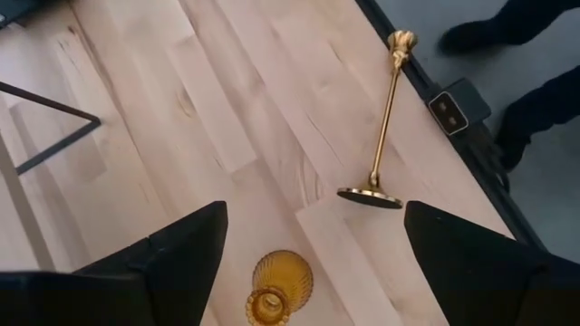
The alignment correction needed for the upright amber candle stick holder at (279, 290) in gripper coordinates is 2.2 centimeters to the left and 13.2 centimeters down.
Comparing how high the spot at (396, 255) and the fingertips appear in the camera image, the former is lower.
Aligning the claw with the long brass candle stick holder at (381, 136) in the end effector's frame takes 9.0 centimeters to the right and 2.7 centimeters down.
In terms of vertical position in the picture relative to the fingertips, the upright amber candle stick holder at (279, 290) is further down.
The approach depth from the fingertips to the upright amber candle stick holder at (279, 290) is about 10.4 centimeters.
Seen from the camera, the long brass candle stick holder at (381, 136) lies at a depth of 33.4 centimeters.
